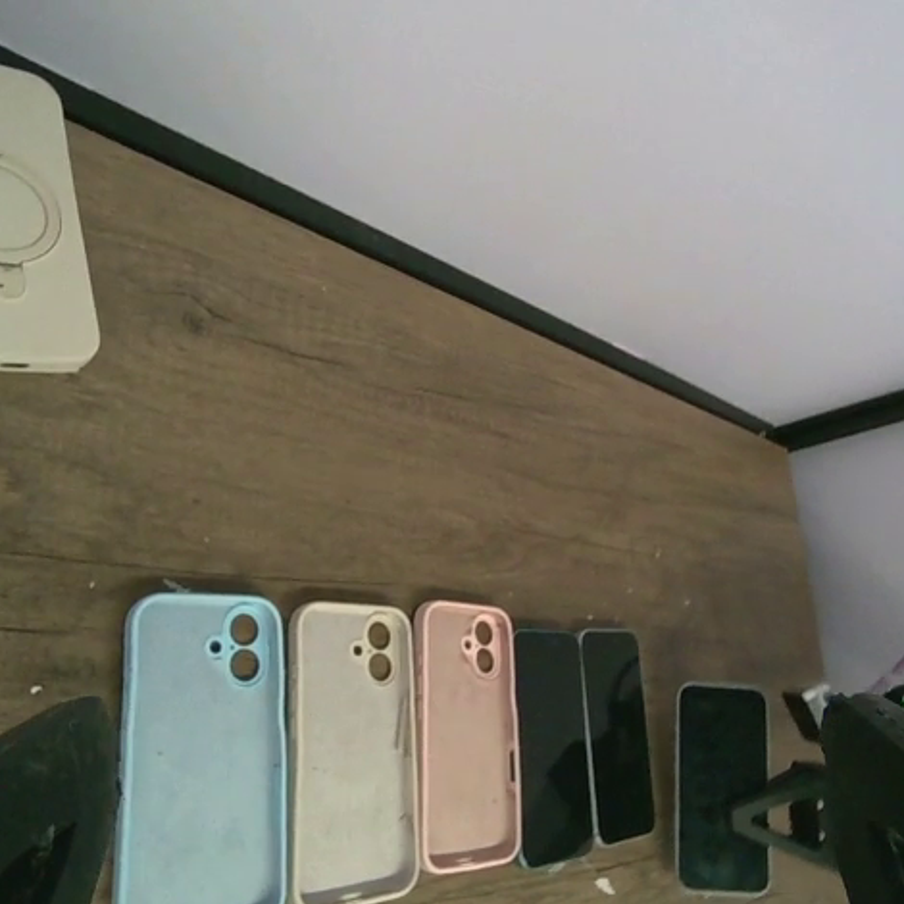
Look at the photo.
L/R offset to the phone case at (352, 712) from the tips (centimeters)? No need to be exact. 6 left
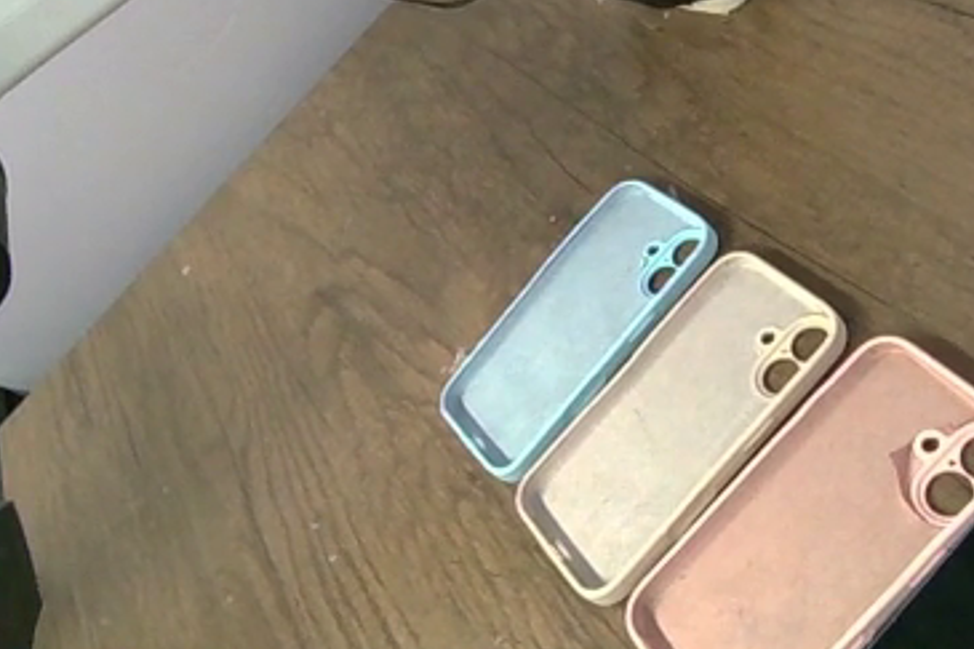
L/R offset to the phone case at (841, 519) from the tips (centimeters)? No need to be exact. 10 right
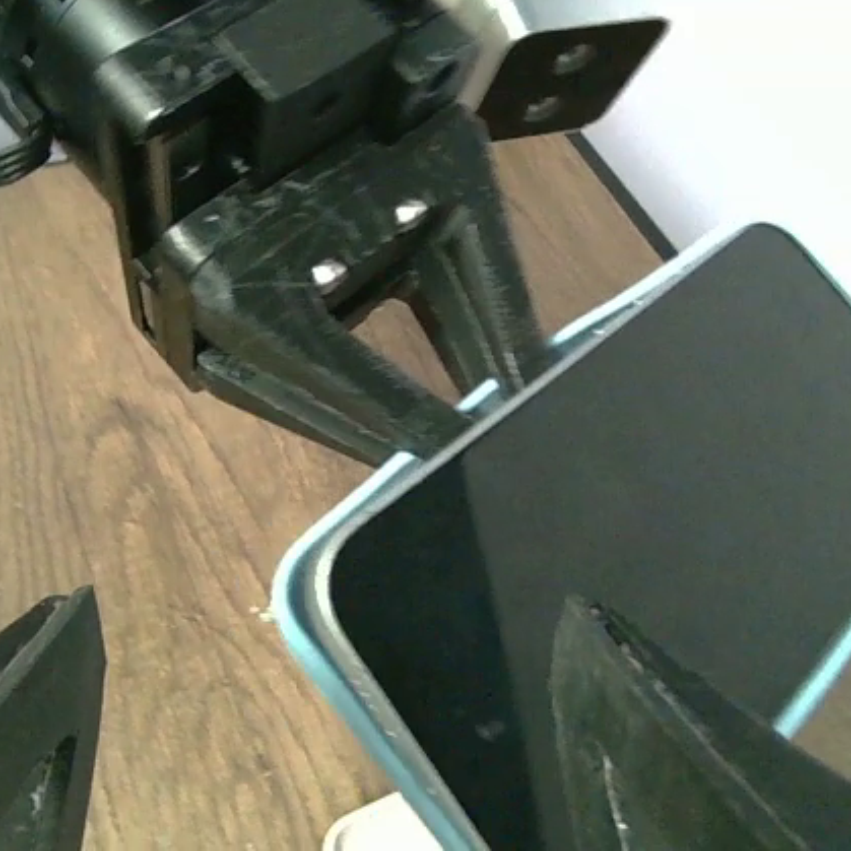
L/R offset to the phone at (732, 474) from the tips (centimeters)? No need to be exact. 8 right
